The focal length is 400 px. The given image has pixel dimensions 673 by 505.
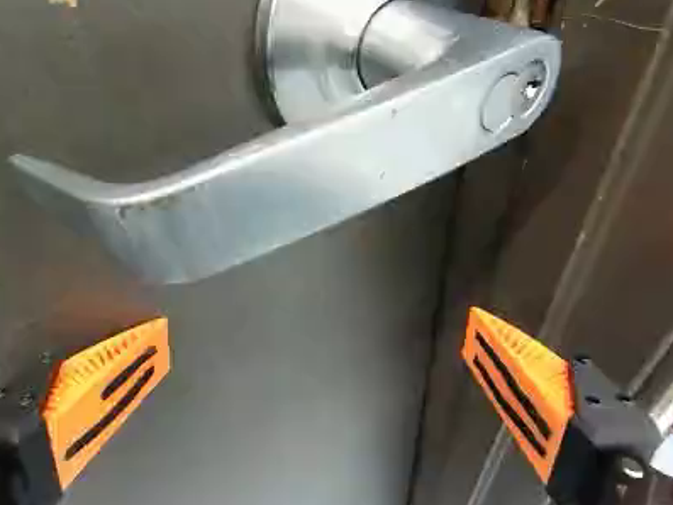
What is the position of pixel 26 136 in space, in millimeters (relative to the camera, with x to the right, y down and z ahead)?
(-87, -33, 104)

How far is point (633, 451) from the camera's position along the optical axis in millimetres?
117

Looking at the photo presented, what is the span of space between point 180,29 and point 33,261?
0.286ft

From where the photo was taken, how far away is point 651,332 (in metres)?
0.185

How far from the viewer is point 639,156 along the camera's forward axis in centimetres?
15.4

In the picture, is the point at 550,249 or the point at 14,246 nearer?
the point at 14,246

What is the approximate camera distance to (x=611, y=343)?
0.664ft

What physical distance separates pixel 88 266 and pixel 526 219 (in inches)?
7.44

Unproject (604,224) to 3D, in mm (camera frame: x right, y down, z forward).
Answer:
(110, -12, 176)

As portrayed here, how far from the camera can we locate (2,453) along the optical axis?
0.099 metres

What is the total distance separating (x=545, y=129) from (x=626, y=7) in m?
0.049

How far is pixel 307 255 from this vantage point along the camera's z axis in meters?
0.192

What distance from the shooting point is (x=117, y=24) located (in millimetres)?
103

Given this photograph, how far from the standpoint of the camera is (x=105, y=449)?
0.180 metres

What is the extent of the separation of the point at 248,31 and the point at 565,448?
15.7 centimetres

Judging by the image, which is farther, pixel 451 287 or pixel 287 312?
pixel 451 287

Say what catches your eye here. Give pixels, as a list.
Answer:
- lever handle (290, 166)

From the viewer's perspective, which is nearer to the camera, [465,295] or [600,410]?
[600,410]
